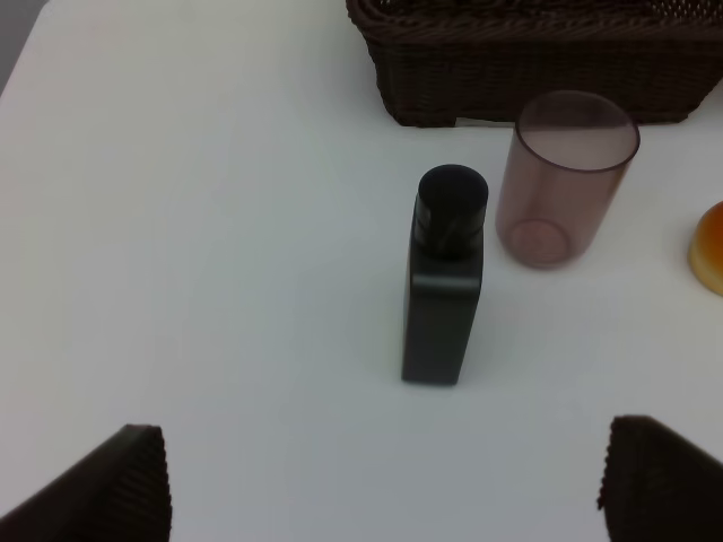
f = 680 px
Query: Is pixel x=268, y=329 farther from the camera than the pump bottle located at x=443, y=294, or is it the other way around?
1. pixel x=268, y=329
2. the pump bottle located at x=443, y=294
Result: 1. pixel x=268, y=329
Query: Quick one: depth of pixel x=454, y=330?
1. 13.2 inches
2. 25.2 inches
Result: 1. 13.2 inches
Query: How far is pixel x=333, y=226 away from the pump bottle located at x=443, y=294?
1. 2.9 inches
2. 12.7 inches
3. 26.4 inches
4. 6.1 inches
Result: 4. 6.1 inches
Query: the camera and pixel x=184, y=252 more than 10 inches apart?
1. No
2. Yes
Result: 2. Yes
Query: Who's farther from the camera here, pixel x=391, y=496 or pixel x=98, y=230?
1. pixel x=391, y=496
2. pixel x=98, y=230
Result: 2. pixel x=98, y=230
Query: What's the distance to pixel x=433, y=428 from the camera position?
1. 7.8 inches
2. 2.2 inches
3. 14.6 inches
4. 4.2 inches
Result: 3. 14.6 inches
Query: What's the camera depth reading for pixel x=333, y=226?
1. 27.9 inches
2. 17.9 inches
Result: 2. 17.9 inches
